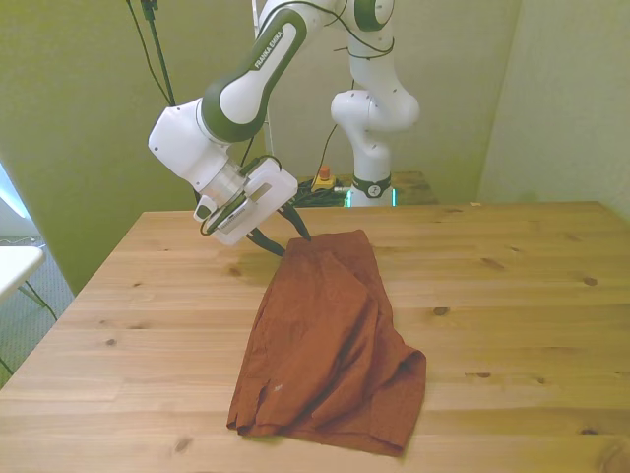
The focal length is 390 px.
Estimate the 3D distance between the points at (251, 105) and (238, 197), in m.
0.17
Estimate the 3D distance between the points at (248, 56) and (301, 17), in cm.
13.1
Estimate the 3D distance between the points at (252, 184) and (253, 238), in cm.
12.9
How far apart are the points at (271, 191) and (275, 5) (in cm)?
31.6
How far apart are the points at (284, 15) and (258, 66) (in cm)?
10.8
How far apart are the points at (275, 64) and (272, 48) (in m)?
0.02
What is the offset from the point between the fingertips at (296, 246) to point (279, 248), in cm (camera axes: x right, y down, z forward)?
-3.7, 0.4, 1.0
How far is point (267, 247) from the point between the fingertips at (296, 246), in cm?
6.0
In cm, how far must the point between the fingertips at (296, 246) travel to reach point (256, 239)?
8.4
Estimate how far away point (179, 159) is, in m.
0.65
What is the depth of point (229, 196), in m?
0.69
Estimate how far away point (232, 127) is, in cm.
59.3
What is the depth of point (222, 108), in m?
0.58
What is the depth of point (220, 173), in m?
0.67
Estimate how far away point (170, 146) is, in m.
0.64
